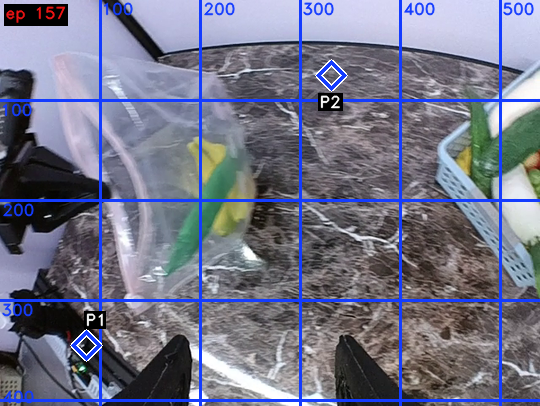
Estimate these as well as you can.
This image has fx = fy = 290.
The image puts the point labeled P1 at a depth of 456 millimeters.
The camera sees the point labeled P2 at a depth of 488 millimeters.
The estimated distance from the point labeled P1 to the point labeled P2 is 705 millimeters.
